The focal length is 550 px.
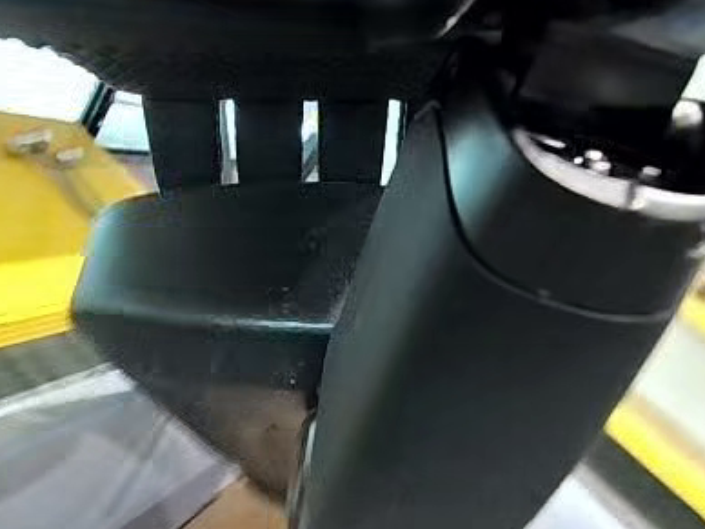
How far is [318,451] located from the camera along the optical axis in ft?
0.34

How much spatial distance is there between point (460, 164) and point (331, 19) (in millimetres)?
25

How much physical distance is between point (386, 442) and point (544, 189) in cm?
5.0

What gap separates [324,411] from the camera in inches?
4.07

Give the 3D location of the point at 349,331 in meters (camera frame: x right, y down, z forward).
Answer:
(0.000, 0.011, 0.094)

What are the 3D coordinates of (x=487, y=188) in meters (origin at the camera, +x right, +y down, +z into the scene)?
(0.017, -0.010, 0.069)

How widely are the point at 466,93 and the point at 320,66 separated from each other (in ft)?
0.07

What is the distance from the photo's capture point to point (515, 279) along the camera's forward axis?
0.238 ft

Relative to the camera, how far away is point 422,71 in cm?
7.7

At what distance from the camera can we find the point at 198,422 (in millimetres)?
124

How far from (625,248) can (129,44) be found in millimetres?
65

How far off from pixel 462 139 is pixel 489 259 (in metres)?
0.02

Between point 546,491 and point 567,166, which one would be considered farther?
point 546,491

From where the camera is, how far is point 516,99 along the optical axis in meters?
0.07

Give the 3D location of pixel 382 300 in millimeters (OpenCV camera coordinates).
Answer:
(5, 6, 85)

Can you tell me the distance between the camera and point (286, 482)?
0.13 metres

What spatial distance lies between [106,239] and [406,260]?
0.243 ft

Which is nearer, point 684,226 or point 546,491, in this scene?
point 684,226

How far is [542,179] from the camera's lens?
66mm

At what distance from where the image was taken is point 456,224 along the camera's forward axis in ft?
0.24
